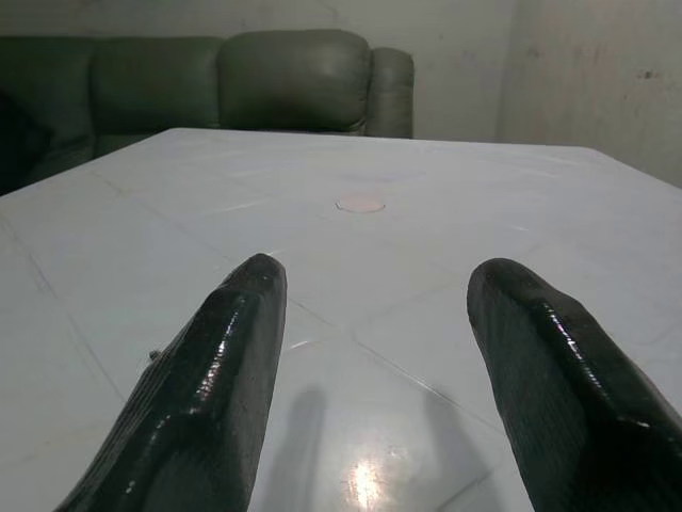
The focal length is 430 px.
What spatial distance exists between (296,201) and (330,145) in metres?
0.364

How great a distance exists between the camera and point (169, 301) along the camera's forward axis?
0.288 meters

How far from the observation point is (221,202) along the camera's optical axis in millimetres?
472

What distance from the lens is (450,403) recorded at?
0.209 metres

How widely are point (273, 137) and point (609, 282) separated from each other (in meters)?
0.657

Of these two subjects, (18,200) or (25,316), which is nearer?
(25,316)

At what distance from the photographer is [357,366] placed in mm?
232

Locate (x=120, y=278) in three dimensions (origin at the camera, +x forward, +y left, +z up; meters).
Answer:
(0.314, 0.158, -0.020)

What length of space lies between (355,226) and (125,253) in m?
0.200

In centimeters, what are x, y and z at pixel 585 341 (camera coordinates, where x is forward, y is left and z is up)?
(6.6, -3.7, -1.4)

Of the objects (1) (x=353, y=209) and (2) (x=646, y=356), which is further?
(1) (x=353, y=209)

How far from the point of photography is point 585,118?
1.013 metres

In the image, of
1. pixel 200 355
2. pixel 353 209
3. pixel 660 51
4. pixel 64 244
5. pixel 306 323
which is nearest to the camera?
pixel 200 355

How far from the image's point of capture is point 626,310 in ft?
0.938

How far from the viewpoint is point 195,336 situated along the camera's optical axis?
67 mm

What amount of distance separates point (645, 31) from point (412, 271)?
837mm

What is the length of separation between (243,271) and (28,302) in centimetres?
27.1

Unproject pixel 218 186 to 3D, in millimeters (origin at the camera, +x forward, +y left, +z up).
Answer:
(527, 146, 79)

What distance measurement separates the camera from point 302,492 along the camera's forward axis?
167mm

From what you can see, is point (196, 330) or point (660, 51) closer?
point (196, 330)

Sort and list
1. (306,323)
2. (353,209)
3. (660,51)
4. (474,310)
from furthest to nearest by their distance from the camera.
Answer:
(660,51), (353,209), (306,323), (474,310)

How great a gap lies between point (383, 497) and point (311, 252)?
0.220 m

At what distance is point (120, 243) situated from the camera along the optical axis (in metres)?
0.371
